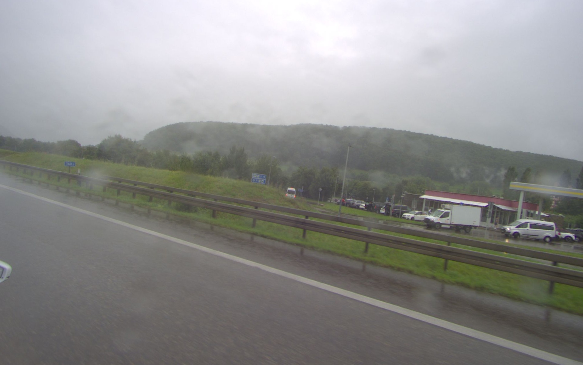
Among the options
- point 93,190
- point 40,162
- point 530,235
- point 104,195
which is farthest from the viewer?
point 530,235

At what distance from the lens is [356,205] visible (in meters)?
53.8

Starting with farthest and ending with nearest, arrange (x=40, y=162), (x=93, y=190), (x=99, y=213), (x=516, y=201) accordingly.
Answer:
(x=516, y=201), (x=40, y=162), (x=93, y=190), (x=99, y=213)

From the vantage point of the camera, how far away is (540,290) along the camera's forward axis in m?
6.46

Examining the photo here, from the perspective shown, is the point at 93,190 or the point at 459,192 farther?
the point at 459,192

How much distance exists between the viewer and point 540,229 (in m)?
34.5

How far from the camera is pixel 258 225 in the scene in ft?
34.1

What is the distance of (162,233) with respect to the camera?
7452mm

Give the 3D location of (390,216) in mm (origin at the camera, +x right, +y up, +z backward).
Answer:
(14410, -3590, -43999)

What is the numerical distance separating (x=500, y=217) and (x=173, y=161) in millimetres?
55532

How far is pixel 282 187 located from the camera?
1606 centimetres

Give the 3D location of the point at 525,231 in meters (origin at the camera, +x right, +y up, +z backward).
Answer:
(26.94, -4.60, -34.76)

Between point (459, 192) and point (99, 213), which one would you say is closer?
point (99, 213)

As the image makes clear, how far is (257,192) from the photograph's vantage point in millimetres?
15402

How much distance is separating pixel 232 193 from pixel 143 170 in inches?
362

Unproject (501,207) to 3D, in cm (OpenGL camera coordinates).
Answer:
(3182, -248, -4561)

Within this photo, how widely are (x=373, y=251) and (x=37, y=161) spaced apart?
31.7 m

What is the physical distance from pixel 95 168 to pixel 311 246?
20.8 metres

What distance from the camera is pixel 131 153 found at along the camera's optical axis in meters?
68.9

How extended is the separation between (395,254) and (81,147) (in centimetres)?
1855

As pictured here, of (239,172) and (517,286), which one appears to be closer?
(517,286)

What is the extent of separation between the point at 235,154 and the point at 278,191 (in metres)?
46.7

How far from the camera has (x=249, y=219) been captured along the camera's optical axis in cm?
1084
